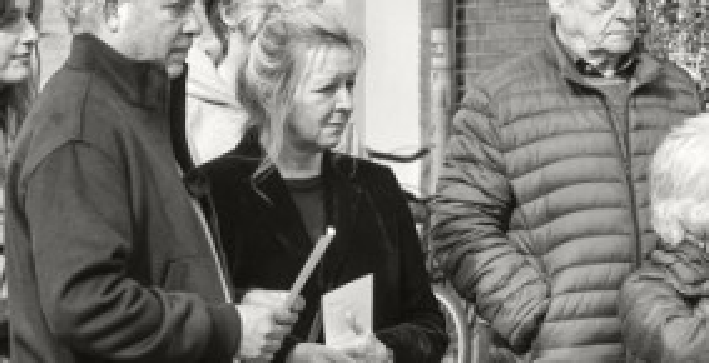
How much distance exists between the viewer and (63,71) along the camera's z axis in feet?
17.3

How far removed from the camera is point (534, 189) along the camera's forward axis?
21.3ft

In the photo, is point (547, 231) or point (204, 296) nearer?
point (204, 296)

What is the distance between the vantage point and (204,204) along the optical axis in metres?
5.61

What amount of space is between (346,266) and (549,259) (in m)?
0.75

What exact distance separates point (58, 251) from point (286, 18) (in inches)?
40.7

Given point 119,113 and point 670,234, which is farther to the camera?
point 670,234

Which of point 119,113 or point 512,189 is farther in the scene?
point 512,189

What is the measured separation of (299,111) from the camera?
5840 mm

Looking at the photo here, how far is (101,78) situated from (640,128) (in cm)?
171

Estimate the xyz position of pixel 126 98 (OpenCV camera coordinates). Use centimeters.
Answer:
(-44, -16, 526)

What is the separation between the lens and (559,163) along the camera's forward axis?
647 cm

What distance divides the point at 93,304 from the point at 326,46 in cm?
107

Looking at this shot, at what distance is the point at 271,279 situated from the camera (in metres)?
5.79

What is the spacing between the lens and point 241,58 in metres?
6.17

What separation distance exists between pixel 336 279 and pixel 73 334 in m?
0.97

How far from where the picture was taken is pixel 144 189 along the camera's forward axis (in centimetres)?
520

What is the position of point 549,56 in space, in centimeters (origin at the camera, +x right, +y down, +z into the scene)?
(47, -30, 661)

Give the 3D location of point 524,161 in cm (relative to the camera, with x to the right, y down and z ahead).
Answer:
(40, -5, 651)

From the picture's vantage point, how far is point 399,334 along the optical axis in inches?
230

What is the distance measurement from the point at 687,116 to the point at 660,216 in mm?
490
